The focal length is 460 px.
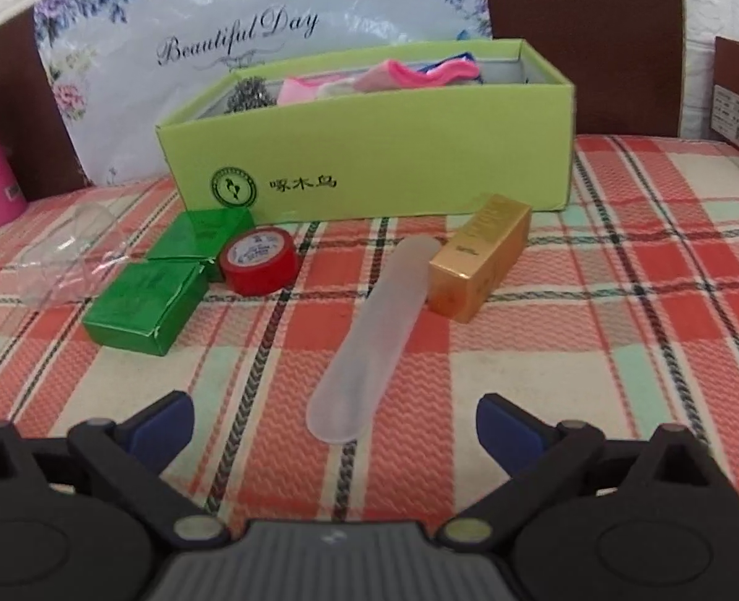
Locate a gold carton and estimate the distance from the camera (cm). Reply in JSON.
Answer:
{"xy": [483, 255], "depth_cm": 22.3}

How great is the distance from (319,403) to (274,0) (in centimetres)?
35.9

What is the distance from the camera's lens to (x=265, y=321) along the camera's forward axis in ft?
0.803

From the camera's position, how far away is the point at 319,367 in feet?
0.705

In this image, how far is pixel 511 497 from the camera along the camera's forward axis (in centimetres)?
6.7

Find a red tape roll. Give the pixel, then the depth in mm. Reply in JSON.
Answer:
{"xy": [260, 261], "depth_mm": 258}

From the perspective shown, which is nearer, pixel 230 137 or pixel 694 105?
pixel 230 137

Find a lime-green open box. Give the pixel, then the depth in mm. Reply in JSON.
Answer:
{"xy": [393, 162], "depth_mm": 280}

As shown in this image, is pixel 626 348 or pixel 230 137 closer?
pixel 626 348

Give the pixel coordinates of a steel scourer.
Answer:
[252, 94]

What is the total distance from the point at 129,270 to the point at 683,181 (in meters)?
0.417

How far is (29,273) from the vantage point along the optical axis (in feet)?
1.069

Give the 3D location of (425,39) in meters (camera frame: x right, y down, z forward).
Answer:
(0.055, -0.232, 0.364)

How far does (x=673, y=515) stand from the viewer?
0.175ft

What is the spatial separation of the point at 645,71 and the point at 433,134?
0.279 m

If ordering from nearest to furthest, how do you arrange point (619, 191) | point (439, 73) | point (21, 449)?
1. point (21, 449)
2. point (439, 73)
3. point (619, 191)

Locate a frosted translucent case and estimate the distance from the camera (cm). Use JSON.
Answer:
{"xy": [368, 341], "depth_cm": 21.2}

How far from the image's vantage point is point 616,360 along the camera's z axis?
0.638 ft

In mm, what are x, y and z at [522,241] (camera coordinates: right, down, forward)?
(89, -34, 257)

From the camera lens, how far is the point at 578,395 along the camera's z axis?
0.607 ft

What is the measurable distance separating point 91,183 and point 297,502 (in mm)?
513

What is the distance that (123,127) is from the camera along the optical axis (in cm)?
43.7

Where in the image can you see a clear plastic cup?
[75, 255]
